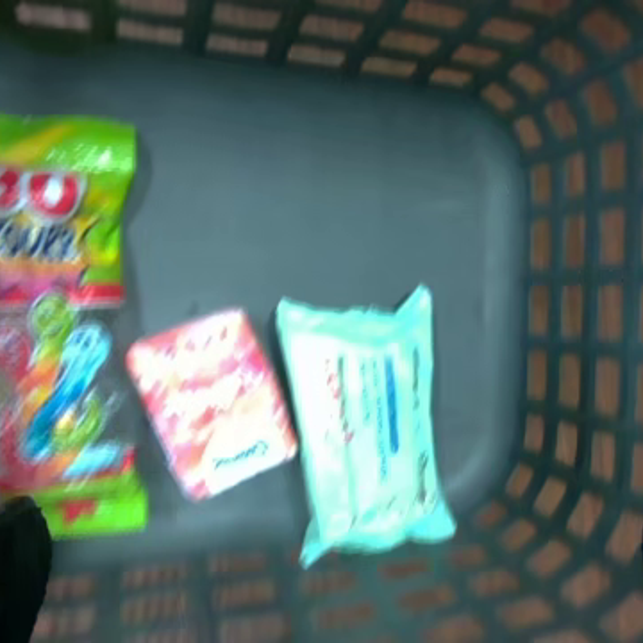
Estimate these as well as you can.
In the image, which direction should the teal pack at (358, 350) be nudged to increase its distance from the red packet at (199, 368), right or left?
right
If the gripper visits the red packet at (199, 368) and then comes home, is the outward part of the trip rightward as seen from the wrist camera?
no
